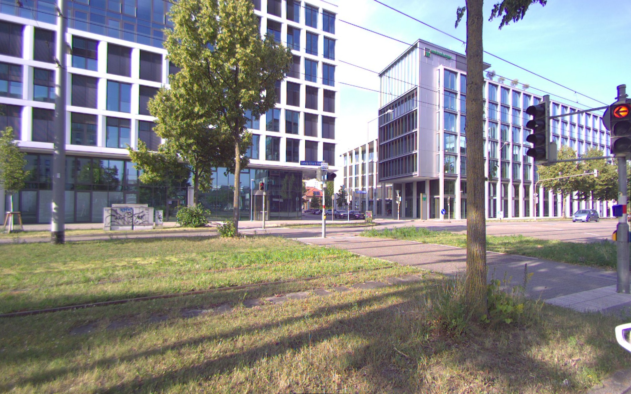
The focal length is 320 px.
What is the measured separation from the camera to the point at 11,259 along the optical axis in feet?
26.3

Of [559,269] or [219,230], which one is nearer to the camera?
[559,269]

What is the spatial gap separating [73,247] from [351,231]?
1168cm

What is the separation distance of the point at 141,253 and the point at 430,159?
51446 millimetres

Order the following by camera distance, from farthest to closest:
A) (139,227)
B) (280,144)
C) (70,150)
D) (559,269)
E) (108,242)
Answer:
(280,144)
(70,150)
(139,227)
(108,242)
(559,269)

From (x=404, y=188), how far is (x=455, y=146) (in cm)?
1652

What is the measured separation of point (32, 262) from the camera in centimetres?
733

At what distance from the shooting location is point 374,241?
39.4 ft

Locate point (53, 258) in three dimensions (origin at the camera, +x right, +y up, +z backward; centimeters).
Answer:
(-636, -136, -777)

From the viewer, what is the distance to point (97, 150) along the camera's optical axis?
30.7 meters

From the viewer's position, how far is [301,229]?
18981mm

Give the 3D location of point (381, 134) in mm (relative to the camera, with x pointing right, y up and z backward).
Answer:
(12781, 12608, -65039)

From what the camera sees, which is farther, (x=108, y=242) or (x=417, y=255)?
(x=108, y=242)

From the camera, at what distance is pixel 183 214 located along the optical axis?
22.3 meters

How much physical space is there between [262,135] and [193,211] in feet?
59.7

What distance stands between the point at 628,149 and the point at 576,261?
3.55 meters

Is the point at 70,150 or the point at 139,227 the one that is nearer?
the point at 139,227

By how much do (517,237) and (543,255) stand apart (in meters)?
4.67

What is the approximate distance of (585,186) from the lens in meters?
55.4

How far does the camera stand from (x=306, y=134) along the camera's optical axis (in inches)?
1628

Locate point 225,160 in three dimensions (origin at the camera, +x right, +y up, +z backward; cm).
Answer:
(-666, 271, -2342)

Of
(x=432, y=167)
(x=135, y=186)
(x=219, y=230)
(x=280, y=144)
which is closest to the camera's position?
(x=219, y=230)

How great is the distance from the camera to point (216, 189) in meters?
37.8
